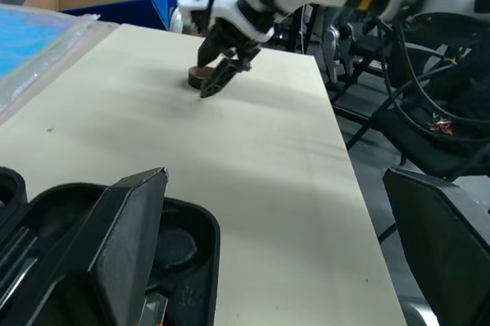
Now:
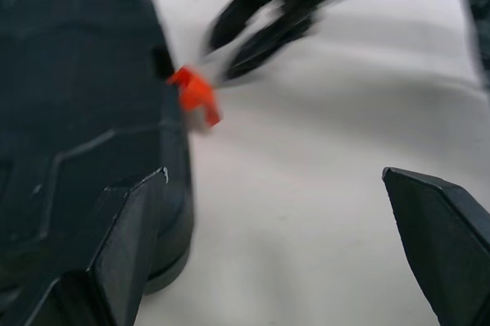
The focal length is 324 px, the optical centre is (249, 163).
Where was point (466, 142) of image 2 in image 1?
[345, 295]
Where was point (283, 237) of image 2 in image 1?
out of view
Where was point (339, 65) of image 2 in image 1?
hidden
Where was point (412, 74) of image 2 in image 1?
[285, 212]
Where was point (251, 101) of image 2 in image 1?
hidden
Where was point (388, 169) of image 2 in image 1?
on the gripper
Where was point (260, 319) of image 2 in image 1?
out of view
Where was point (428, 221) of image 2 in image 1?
on the gripper
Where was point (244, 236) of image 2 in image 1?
out of view
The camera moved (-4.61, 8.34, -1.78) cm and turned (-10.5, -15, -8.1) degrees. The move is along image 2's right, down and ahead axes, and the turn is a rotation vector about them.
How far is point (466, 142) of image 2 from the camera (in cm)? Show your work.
Same point in image 1: (345, 295)
Lens distortion: small
Without the rotation = (345, 295) rotated by (10.5, 15, 8.1) degrees = (420, 259)
Parallax in y = 259 - 142 = 117 px
Pixels from centre = 259 - 163 = 96 px
Depth = (focal length × move down - pixels from centre × move ahead) / parallax = (324 × 8.34 - 96 × (-1.78)) / 117 = (2702.16 - (-170.88)) / 117 = 2873.04 / 117 = 24.6 cm
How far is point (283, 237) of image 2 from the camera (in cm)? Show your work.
Same point in image 1: out of view, so can't triangulate
Depth by eye ≈ 18.0 cm
